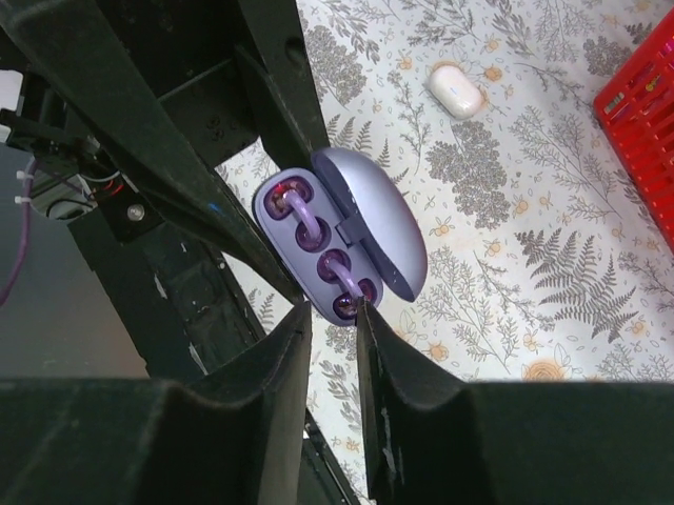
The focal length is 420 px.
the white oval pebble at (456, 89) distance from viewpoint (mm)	468
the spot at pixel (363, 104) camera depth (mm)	489
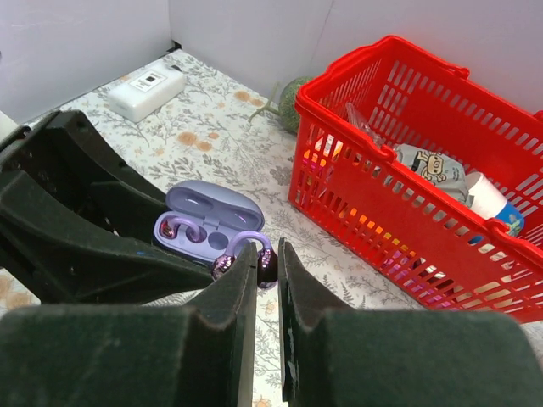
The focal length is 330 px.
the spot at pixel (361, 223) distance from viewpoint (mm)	536
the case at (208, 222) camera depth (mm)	211
